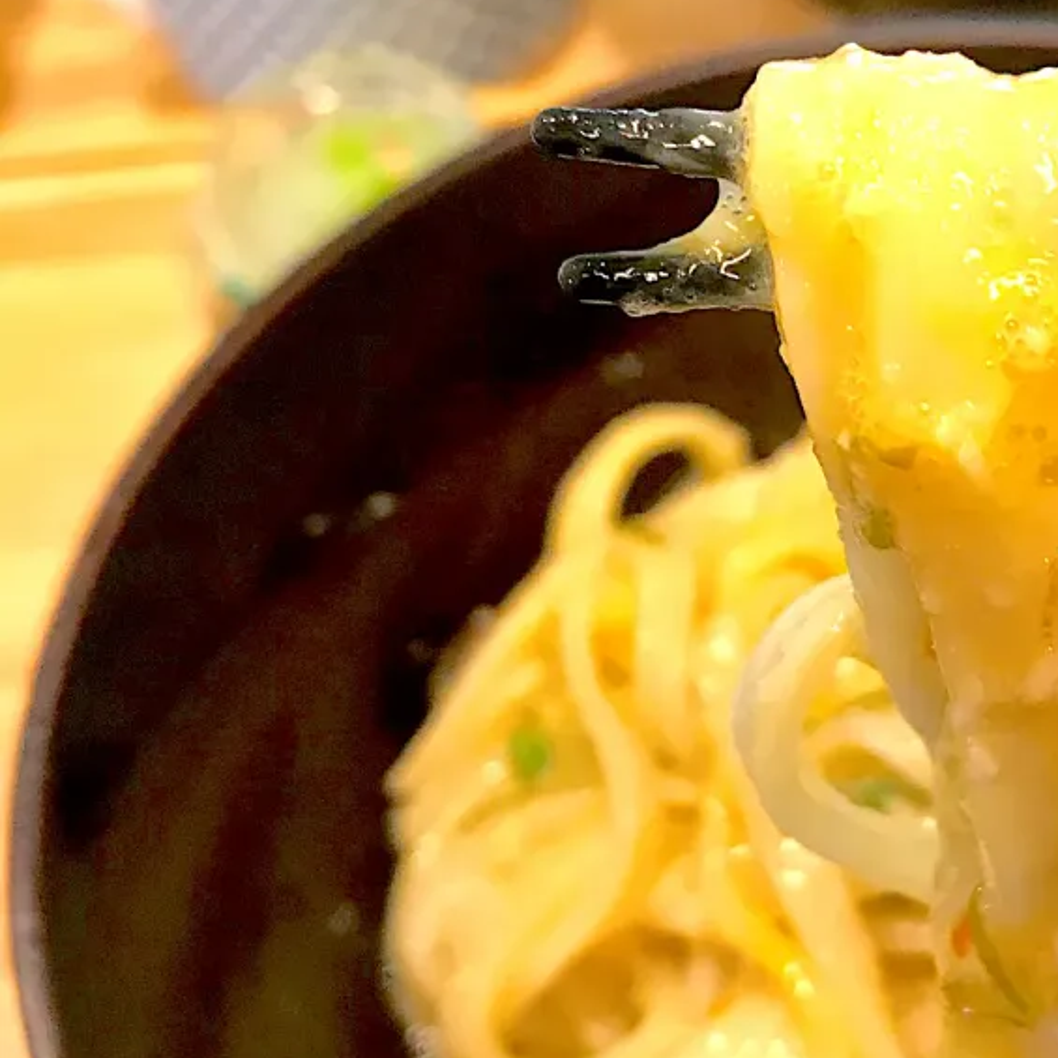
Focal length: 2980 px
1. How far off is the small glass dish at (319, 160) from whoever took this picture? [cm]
43.4 cm
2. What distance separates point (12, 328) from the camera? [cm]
43.0 cm
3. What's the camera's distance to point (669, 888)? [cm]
35.8 cm
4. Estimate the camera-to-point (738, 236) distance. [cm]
27.5 cm
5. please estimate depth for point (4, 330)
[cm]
42.9 cm
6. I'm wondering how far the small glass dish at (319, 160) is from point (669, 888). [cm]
13.4 cm
